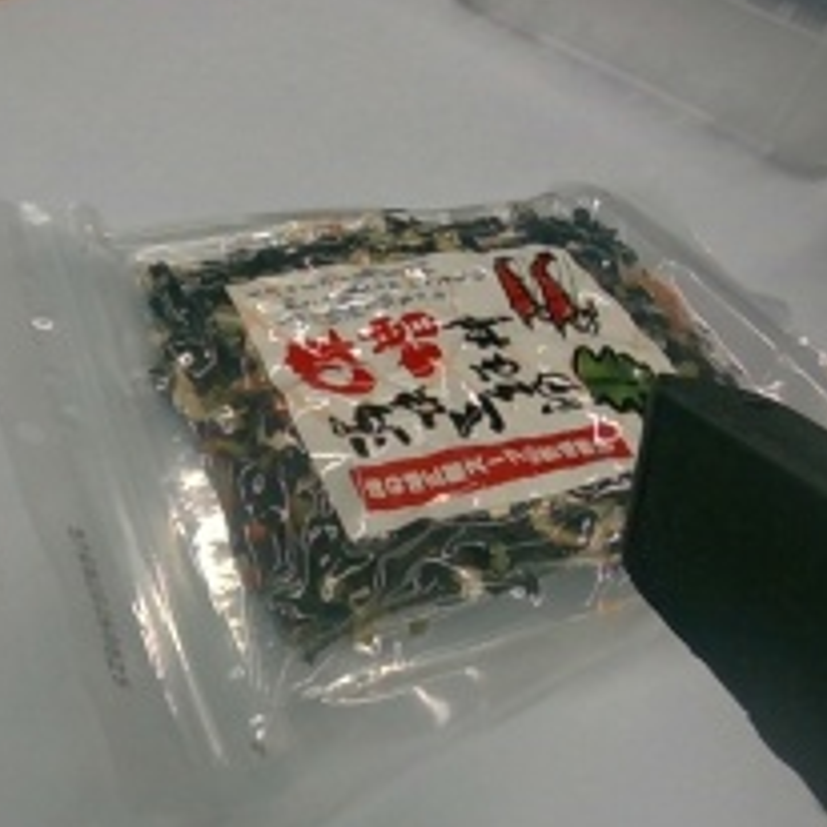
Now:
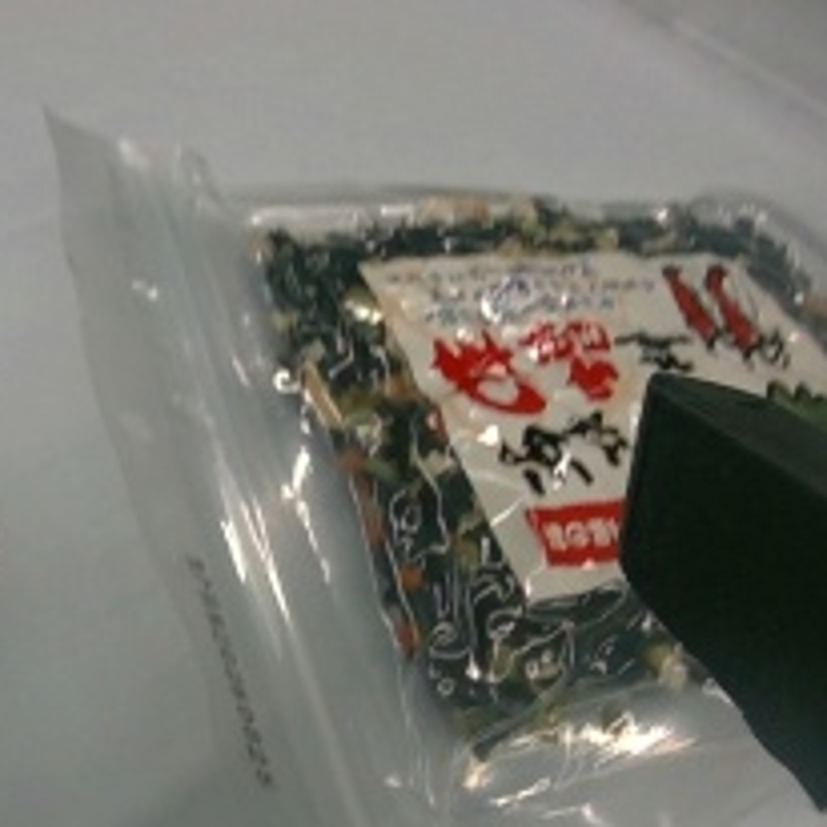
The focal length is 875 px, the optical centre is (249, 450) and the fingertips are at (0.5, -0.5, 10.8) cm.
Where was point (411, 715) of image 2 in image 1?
[252, 634]
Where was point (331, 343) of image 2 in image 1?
[198, 351]
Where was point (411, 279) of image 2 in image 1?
[269, 292]
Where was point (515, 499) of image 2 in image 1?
[343, 462]
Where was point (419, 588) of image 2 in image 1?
[263, 538]
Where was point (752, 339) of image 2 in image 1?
[567, 312]
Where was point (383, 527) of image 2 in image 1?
[234, 493]
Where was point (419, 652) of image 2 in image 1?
[261, 586]
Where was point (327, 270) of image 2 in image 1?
[197, 293]
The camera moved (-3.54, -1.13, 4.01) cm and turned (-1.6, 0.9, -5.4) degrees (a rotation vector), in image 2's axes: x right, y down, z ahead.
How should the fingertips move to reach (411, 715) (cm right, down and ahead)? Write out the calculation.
Match in image 1: (252, 634)
Lens distortion: small
Without the rotation = (252, 634) rotated by (1.6, -0.9, 5.4) degrees = (222, 608)
Shift in x = 222 - 411 = -189 px
Pixels from centre = 222 - 249 = -27 px
Depth = (focal length × move right - pixels from centre × move ahead) / shift = (875 × (-3.54) - (-27) × 4.01) / (-189) = (-3097.5 - (-108.27)) / (-189) = -2989.23 / (-189) = 15.8 cm
Right of the camera = (x - centre x) × depth / focal length = (411 - 249) × 15.8 / 875 = 2.9 cm
Down from the camera = (y - centre y) × depth / focal length = (715 - 450) × 15.8 / 875 = 4.8 cm
Offset = (right, down, depth) - fingertips = (2.9, 4.8, 15.8) - (0.5, -0.5, 10.8) = (2.4, 5.3, 5.0) cm
Would the fingertips close on that exact spot? no
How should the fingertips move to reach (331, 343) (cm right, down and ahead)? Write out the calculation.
Match in image 1: (198, 351)
Lens distortion: small
Without the rotation = (198, 351) rotated by (1.6, -0.9, 5.4) degrees = (195, 321)
Shift in x = 195 - 331 = -136 px
Pixels from centre = 195 - 249 = -54 px
Depth = (focal length × move right - pixels from centre × move ahead) / shift = (875 × (-3.54) - (-54) × 4.01) / (-136) = (-3097.5 - (-216.54)) / (-136) = -2880.96 / (-136) = 21.2 cm
Right of the camera = (x - centre x) × depth / focal length = (331 - 249) × 21.2 / 875 = 2.0 cm
Down from the camera = (y - centre y) × depth / focal length = (343 - 450) × 21.2 / 875 = -2.6 cm
Offset = (right, down, depth) - fingertips = (2.0, -2.6, 21.2) - (0.5, -0.5, 10.8) = (1.5, -2.1, 10.4) cm
Would the fingertips close on that exact spot? no
